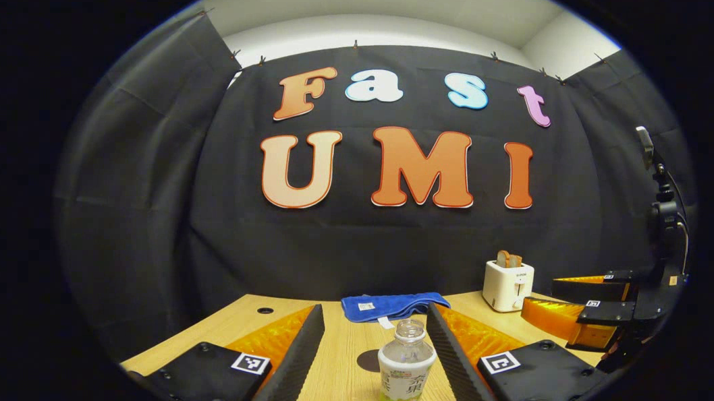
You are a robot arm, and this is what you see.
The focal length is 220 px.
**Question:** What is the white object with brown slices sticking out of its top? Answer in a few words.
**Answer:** A toaster

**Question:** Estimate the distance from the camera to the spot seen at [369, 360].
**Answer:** 31.9 cm from the camera.

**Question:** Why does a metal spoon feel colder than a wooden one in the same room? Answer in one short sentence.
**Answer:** Metal conducts heat away from your hand faster than wood does.

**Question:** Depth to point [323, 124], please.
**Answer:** It's 73.3 cm away.

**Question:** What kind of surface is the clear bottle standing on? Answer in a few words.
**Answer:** A light wooden table

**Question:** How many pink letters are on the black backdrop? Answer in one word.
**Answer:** One

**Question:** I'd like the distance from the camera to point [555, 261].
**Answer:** 52.3 cm.

